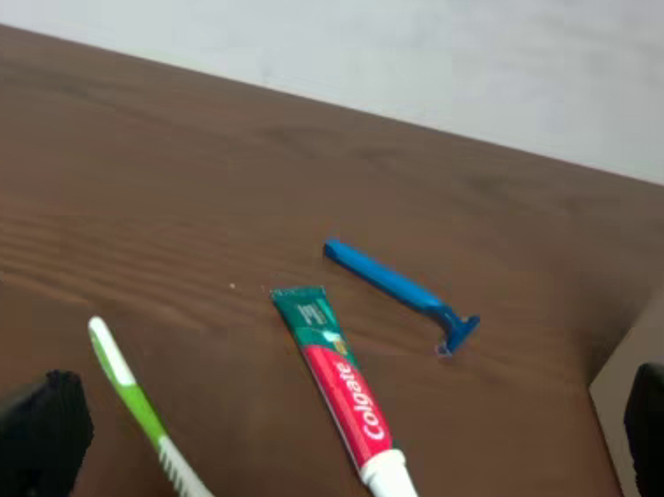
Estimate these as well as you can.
Q: Determine how far the end effector tips are from the tube near (302, 301). Measure in cm. Leave out the unit.
A: 24.2
